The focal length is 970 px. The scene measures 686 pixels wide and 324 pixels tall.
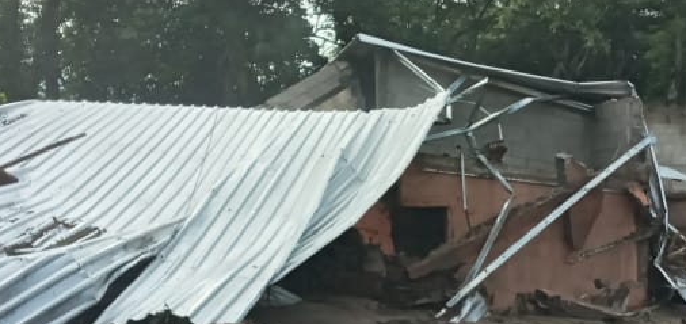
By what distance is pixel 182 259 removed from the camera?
7.64 metres

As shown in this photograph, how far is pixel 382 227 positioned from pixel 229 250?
1827 mm

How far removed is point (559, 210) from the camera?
31.9ft

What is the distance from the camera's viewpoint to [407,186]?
30.0ft

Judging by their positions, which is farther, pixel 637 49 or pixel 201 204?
pixel 637 49

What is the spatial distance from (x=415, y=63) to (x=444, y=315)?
4076mm

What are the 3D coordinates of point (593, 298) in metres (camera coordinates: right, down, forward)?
(2.63, 1.44, 10.11)

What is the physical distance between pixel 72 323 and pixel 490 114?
5.72 metres

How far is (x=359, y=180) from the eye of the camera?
8486 millimetres

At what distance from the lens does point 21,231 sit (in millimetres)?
8157

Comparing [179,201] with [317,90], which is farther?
[317,90]

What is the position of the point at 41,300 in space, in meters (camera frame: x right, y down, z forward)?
(-2.08, 0.96, 6.82)

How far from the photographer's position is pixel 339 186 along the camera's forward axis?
847 centimetres

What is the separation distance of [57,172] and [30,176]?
0.26 m

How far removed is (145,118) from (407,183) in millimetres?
3548

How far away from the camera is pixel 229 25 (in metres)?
24.7

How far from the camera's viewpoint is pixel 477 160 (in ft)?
31.9

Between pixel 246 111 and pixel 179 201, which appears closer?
pixel 179 201

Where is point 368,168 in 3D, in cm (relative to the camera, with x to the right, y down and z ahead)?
(23, 6, 865)

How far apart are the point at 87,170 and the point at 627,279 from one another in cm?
607

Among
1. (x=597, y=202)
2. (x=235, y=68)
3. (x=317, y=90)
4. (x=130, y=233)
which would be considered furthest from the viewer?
(x=235, y=68)

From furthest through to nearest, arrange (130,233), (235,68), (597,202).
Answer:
(235,68) > (597,202) > (130,233)

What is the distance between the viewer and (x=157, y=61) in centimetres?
2585
